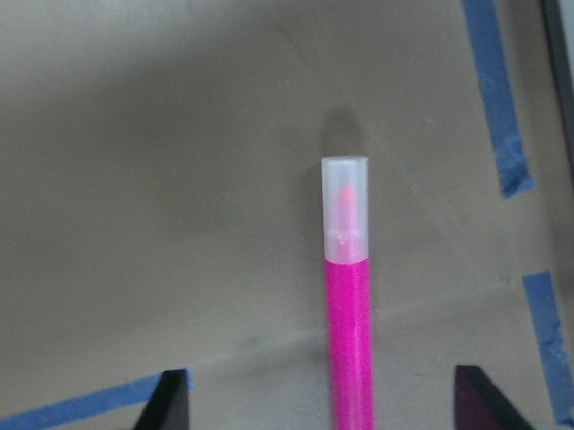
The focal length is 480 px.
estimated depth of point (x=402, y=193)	0.187 m
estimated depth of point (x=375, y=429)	0.214 m
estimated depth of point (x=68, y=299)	0.204 m
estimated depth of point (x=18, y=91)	0.183 m
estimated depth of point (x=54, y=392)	0.215 m
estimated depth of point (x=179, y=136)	0.185 m
